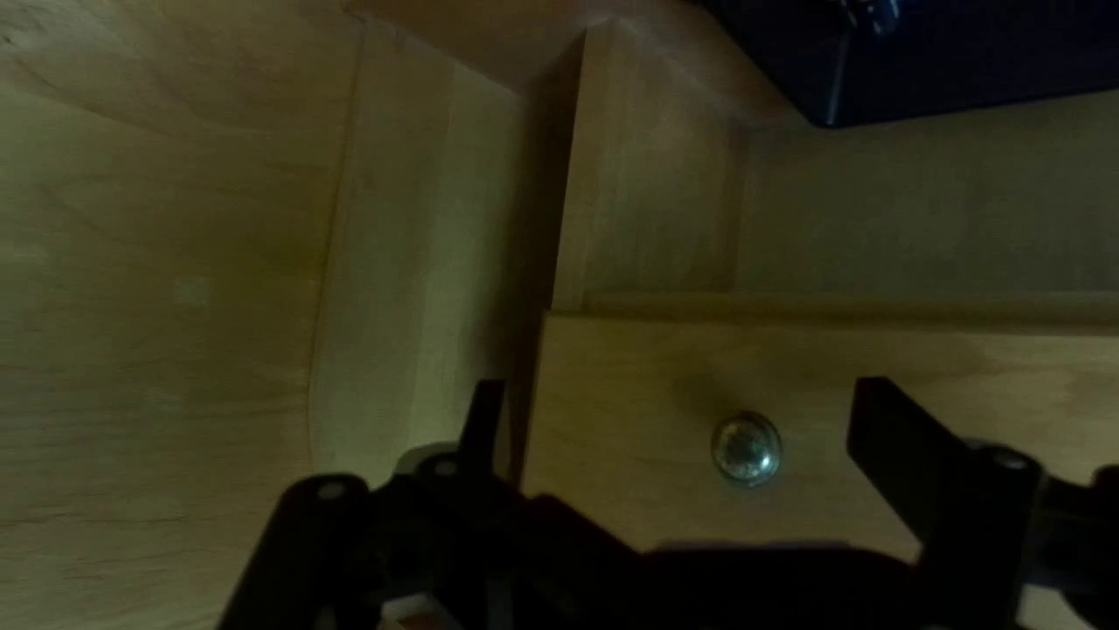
range to the round metal knob located at column 746, row 448:
7 inches
camera proximity the wooden side panel located at column 175, row 350 vs the open cubby located at column 917, row 209:
The wooden side panel
